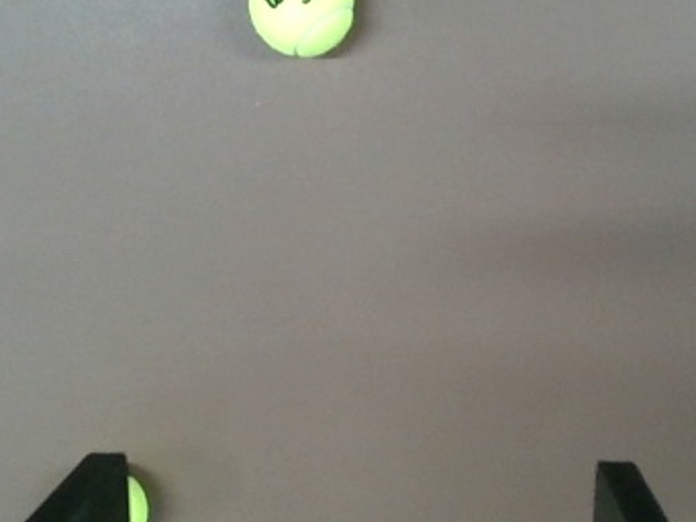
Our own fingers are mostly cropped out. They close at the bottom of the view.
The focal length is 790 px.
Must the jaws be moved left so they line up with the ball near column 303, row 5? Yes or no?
Yes

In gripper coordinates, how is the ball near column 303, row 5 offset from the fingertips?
2.3 inches to the left, then 6.3 inches up, then 13.7 inches forward

